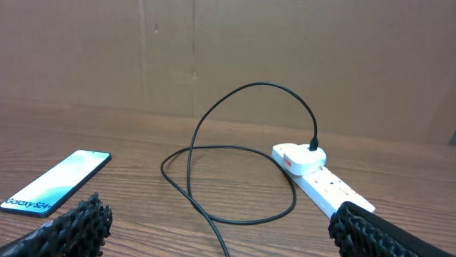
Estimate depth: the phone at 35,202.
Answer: Around 32.9 cm
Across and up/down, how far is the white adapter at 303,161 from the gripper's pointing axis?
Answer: Right: 12.6 cm; down: 13.8 cm
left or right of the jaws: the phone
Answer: Left
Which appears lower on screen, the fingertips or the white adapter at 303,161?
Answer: The fingertips
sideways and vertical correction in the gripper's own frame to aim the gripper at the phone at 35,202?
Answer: Left: 27.4 cm; down: 16.3 cm
